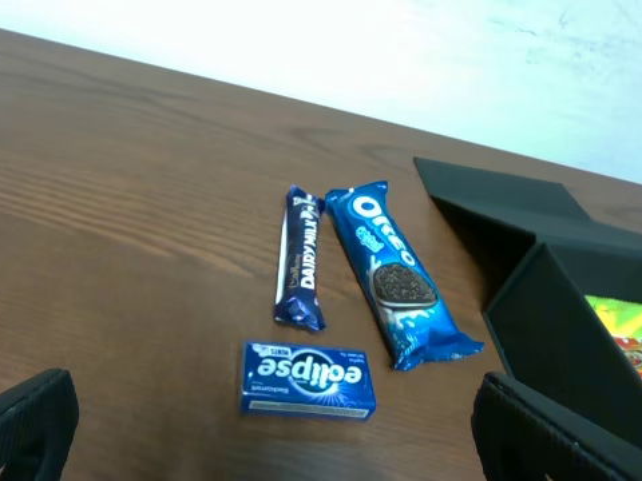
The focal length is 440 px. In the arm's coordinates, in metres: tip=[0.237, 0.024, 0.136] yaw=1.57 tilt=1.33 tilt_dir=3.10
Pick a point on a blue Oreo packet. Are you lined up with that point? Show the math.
Blue Oreo packet: at (424, 340)
Spot straight below the gripper: below the picture
Gap right in the picture ≈ 0.119 m
Gap up in the picture ≈ 0.116 m
Picture right, in the arm's axes = (cos(yaw), sin(yaw)) = (cos(1.57), sin(1.57)) = (0.001, 1.000)
Picture up, in the arm's axes = (-sin(yaw), cos(yaw)) = (-1.000, 0.001)
Move = gap right × picture right + gap up × picture up = 0.119 × (0.001, 1.000) + 0.116 × (-1.000, 0.001) = (-0.116, 0.119) m
New position = tip + move = (0.237, 0.024) + (-0.116, 0.119) = (0.121, 0.143) m
Length of the move = √((-0.116)² + 0.119²) = 0.166 m
Lined up (within 0.02 m)? 0.166 ≥ 0.02, so no
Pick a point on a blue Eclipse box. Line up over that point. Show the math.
Blue Eclipse box: at (309, 381)
Spot straight below the gripper: below the picture
Gap right in the picture ≈ 0.046 m
Gap up in the picture ≈ 0.086 m
Picture right, in the arm's axes = (cos(yaw), sin(yaw)) = (cos(1.57), sin(1.57)) = (0.001, 1.000)
Picture up, in the arm's axes = (-sin(yaw), cos(yaw)) = (-1.000, 0.001)
Move = gap right × picture right + gap up × picture up = 0.046 × (0.001, 1.000) + 0.086 × (-1.000, 0.001) = (-0.086, 0.046) m
New position = tip + move = (0.237, 0.024) + (-0.086, 0.046) = (0.151, 0.070) m
Length of the move = √((-0.086)² + 0.046²) = 0.098 m
Lined up before moving (within 0.02 m)? 0.098 ≥ 0.02, so no
